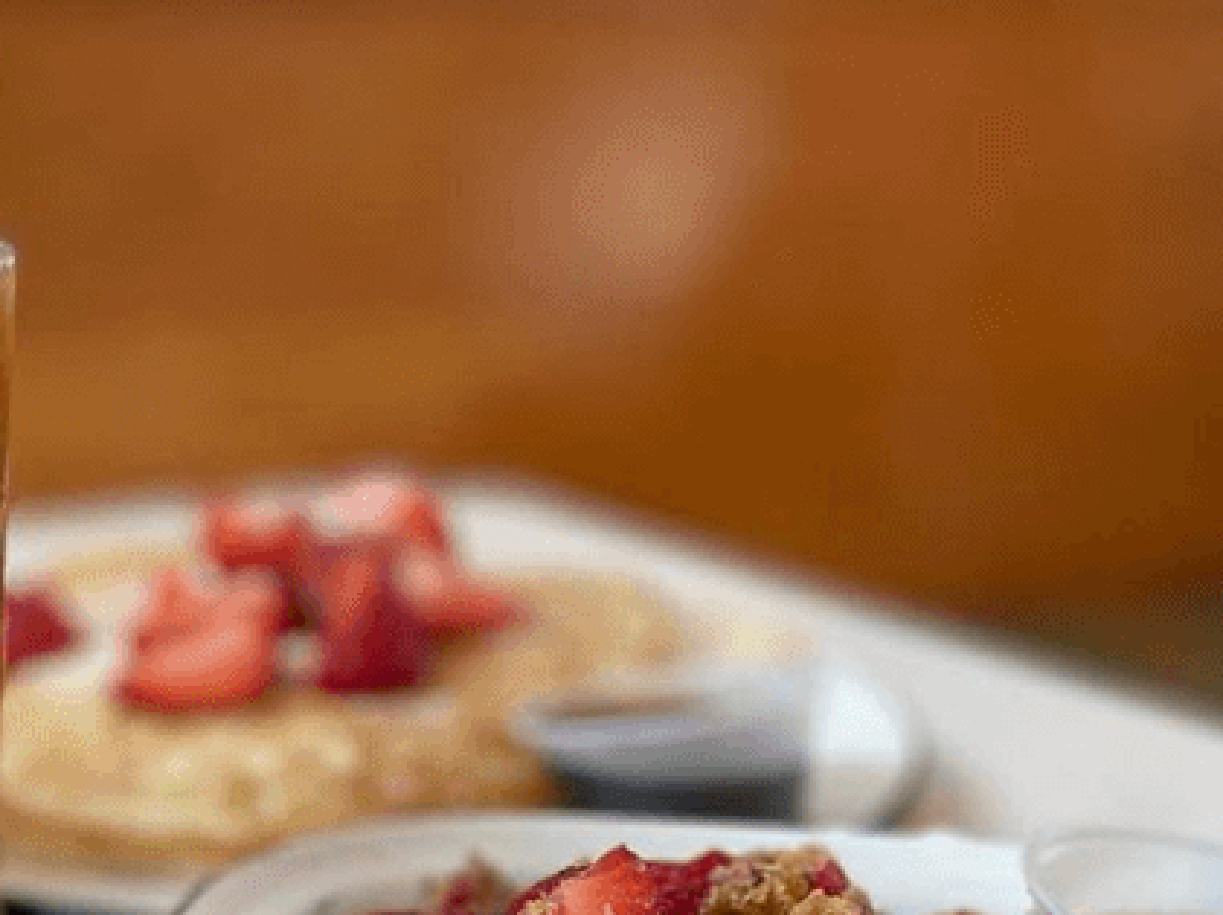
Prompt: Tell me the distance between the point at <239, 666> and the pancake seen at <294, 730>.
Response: 2.7 centimetres

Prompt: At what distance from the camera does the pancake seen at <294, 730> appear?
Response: 62.0 centimetres

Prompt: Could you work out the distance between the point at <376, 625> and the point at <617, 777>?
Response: 9.3 centimetres

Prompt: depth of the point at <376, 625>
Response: 64.5 centimetres

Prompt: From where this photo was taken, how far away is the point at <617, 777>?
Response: 57.1 centimetres

